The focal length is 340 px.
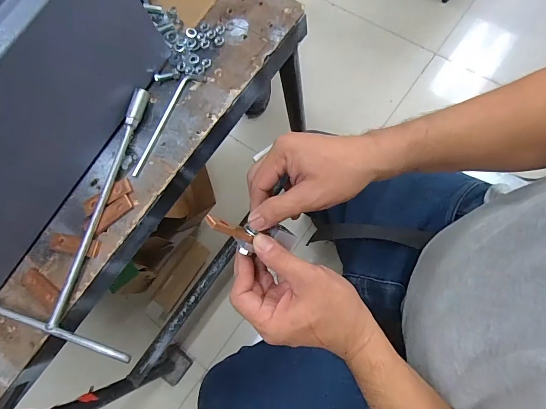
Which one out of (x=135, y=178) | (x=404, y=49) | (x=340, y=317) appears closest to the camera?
(x=340, y=317)

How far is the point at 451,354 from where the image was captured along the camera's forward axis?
0.297 m

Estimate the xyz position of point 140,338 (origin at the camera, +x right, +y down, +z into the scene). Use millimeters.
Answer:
(-363, 368, 940)

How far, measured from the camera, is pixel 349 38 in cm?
114.8

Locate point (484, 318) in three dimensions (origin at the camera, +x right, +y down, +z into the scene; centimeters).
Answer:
(16.6, 9.0, 26.9)

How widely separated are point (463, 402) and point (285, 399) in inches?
10.27

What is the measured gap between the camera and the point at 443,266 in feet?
1.094

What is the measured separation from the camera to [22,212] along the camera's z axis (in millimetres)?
405

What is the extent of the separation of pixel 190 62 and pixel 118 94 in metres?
0.100

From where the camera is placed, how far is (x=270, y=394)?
0.482m

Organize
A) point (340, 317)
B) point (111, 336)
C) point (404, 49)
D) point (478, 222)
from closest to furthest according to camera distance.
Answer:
point (340, 317)
point (478, 222)
point (111, 336)
point (404, 49)

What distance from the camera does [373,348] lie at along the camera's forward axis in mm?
277

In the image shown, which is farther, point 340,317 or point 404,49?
point 404,49

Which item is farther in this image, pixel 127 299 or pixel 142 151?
pixel 127 299

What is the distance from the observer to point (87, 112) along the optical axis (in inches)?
16.93

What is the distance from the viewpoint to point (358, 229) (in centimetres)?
49.0

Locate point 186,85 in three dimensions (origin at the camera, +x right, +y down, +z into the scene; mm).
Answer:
(-106, -147, 421)

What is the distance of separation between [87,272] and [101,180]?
10.8 cm

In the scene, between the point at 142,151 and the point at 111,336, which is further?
the point at 111,336

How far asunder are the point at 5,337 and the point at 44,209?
145mm

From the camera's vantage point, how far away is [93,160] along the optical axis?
1.393 ft

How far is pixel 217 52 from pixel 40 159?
0.827 feet

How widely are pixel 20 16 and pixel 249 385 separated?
0.495m
